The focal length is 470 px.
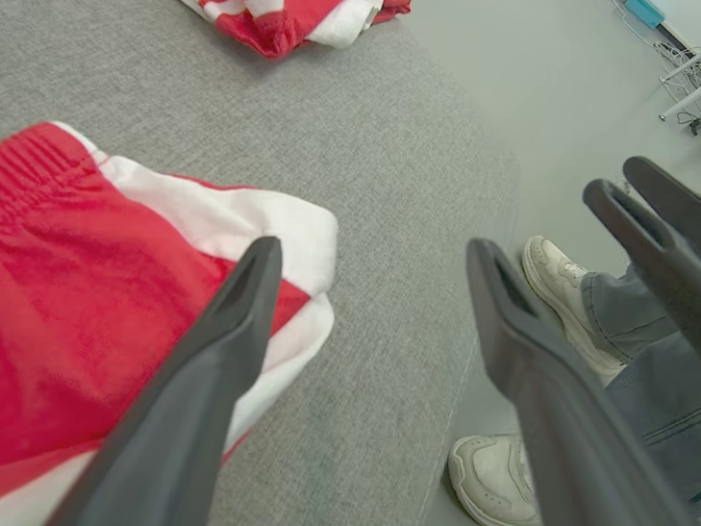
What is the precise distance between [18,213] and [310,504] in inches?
4.72

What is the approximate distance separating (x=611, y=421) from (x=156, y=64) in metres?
0.207

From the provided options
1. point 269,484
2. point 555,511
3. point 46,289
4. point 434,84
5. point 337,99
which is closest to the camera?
point 555,511

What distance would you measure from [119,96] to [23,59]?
0.034 m

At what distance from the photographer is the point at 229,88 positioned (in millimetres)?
212

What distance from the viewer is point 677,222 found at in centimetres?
17.0

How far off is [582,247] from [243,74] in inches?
42.88

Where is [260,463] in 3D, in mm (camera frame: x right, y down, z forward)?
(-28, 62, 149)

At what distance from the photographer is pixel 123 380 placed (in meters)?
0.107

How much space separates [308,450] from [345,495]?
2.1cm

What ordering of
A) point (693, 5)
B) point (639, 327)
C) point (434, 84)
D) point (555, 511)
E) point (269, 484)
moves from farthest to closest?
point (693, 5) > point (639, 327) > point (434, 84) > point (269, 484) > point (555, 511)

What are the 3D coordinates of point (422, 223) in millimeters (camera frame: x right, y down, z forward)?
(40, -22, 255)

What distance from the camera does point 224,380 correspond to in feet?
0.250

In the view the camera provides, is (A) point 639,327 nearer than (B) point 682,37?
Yes

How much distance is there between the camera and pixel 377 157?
25.5cm

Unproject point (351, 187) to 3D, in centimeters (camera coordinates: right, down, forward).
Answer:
(0.1, -3.8, 23.0)

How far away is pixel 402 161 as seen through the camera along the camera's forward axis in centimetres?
26.8

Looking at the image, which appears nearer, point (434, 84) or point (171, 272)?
point (171, 272)

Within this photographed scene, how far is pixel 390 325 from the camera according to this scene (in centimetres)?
20.9

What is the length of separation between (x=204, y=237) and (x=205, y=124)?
0.273 feet

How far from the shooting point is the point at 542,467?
0.071 metres

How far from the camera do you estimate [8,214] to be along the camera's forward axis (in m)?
0.109
